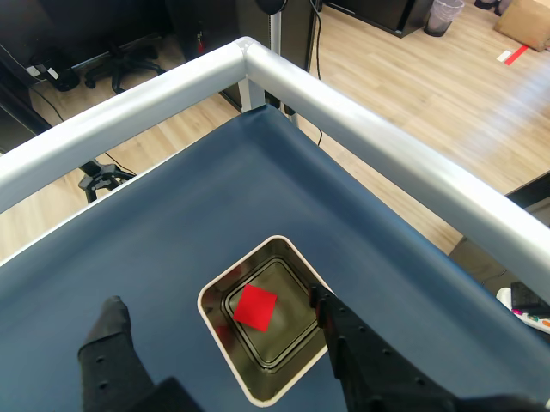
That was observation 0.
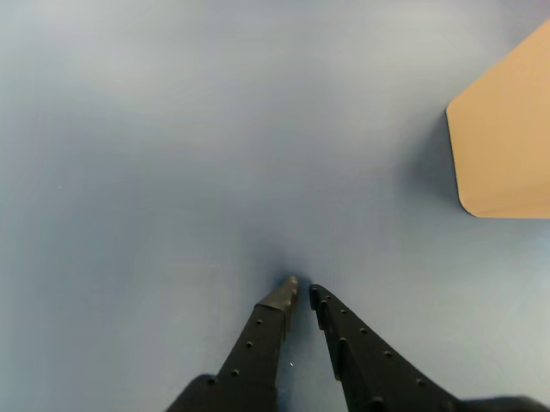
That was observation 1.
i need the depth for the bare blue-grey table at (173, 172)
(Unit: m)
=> Roughly 0.13m.
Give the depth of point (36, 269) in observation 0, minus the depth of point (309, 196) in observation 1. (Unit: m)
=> 0.09m.
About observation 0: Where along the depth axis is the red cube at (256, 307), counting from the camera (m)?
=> Roughly 0.19m.
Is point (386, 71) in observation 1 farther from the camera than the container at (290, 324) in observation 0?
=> No.
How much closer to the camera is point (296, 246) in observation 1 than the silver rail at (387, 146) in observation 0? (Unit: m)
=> 0.05m.
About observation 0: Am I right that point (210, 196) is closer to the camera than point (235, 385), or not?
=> No.
